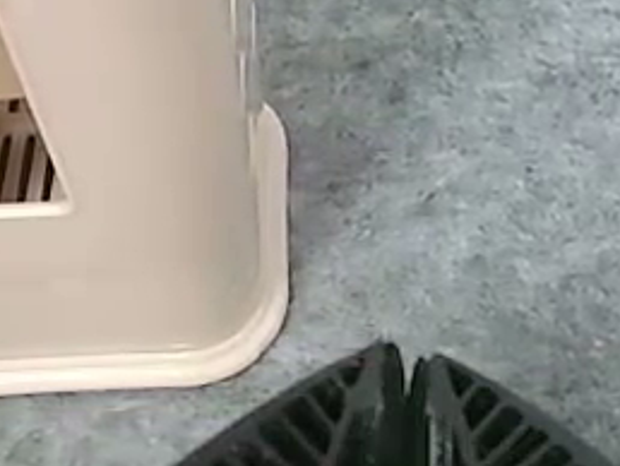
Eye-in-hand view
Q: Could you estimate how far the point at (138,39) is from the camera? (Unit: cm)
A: The camera is 13 centimetres from the point at (138,39).
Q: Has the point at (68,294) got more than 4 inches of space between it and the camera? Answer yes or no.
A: Yes
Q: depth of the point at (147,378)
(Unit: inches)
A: The camera is 8 inches from the point at (147,378).
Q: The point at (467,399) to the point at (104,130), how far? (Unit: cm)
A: Around 6 centimetres.
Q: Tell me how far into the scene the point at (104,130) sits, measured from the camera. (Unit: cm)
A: It's roughly 14 centimetres from the lens.
